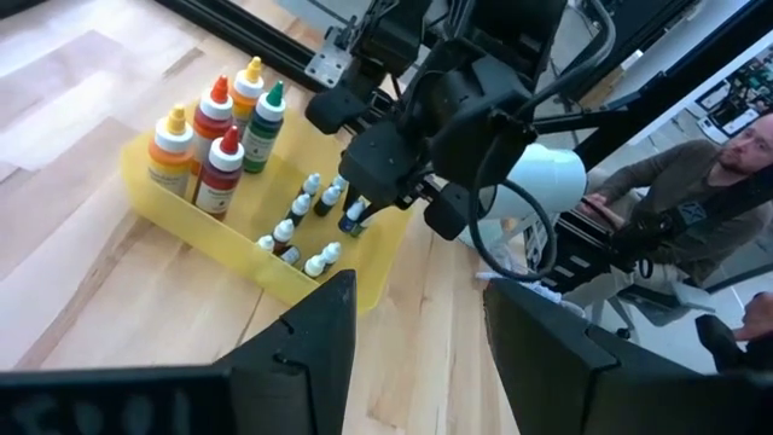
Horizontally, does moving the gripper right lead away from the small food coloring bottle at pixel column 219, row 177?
Yep
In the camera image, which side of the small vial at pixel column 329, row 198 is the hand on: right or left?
Right
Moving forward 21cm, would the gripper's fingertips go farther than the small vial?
Nope
